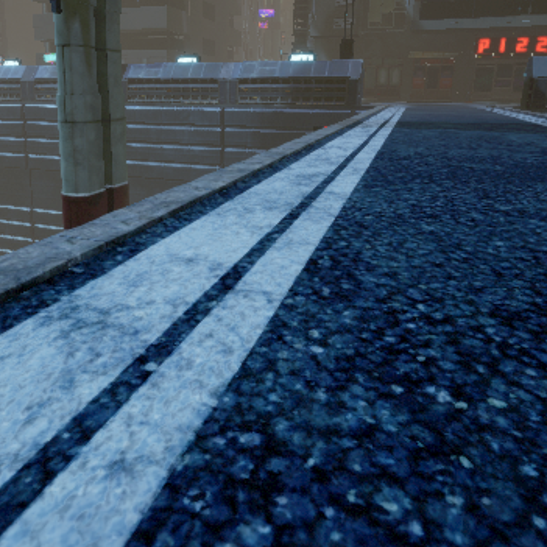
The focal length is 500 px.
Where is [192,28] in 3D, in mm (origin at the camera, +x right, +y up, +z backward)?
(-6530, 19747, -37387)

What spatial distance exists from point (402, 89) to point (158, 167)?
17.3 meters

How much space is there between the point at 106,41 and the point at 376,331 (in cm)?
1246

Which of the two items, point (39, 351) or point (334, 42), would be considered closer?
point (39, 351)

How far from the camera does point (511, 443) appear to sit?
1074 millimetres

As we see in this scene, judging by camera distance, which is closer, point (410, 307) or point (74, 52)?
point (410, 307)

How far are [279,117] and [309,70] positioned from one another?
2451 mm

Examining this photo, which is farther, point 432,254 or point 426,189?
point 426,189

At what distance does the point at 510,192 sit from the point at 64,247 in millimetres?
2916

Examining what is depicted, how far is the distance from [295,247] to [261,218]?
0.49 m

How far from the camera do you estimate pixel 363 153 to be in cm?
542

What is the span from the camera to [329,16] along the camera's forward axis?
30.2 metres

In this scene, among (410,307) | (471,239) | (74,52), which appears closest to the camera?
(410,307)

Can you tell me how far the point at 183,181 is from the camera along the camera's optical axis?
24.7m

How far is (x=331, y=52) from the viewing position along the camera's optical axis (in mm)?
32258

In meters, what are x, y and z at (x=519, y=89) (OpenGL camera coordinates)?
(14.63, 11.29, -30.97)

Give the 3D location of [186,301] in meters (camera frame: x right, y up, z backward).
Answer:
(-0.29, -0.08, -1.59)

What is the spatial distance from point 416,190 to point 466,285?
5.80 feet

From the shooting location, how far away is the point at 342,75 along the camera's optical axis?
844 inches

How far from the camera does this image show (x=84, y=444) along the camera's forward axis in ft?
3.15

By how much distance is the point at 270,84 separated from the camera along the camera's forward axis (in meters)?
22.2

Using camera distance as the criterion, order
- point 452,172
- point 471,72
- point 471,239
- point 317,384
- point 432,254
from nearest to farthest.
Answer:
point 317,384 < point 432,254 < point 471,239 < point 452,172 < point 471,72

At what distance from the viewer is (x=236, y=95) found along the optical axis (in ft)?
74.5
